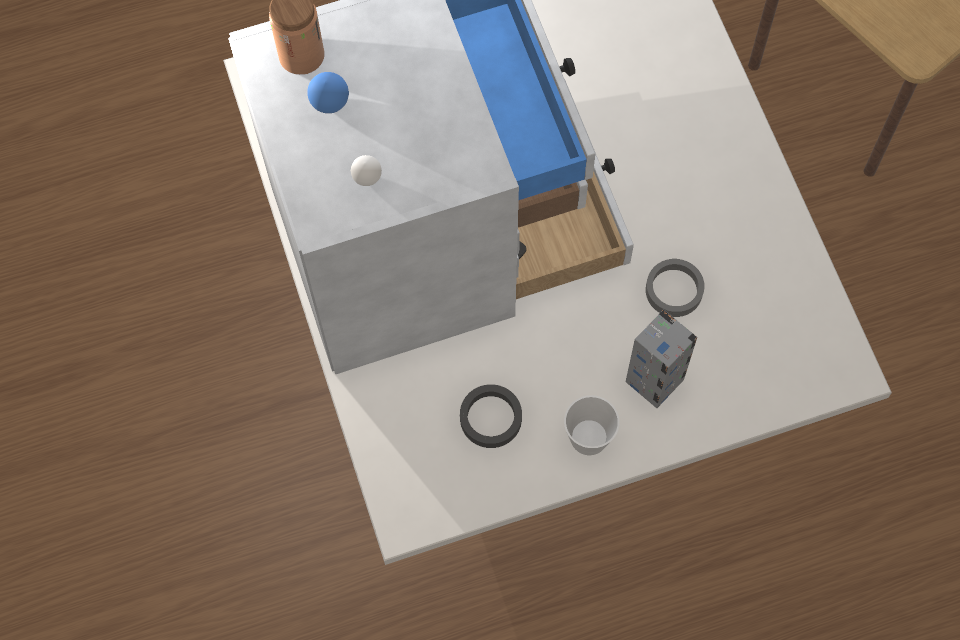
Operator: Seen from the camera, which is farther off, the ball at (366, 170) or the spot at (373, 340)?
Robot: the spot at (373, 340)
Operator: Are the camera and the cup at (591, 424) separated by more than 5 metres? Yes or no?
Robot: no
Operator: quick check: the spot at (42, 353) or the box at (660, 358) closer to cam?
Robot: the box at (660, 358)
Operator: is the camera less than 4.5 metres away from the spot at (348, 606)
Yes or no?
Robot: yes
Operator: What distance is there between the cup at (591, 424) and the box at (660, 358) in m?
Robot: about 0.22 metres
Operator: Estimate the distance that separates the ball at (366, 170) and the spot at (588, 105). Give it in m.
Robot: about 0.74 metres
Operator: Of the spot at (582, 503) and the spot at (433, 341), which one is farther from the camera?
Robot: the spot at (582, 503)
